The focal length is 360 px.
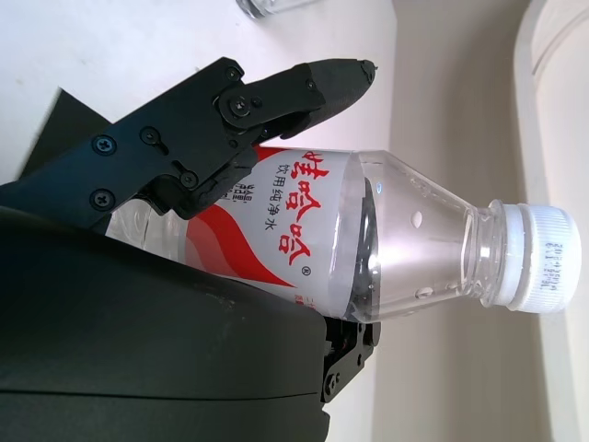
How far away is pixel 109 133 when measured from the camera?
0.068 meters

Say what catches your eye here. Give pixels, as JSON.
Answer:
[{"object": "bottle", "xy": [405, 250]}]
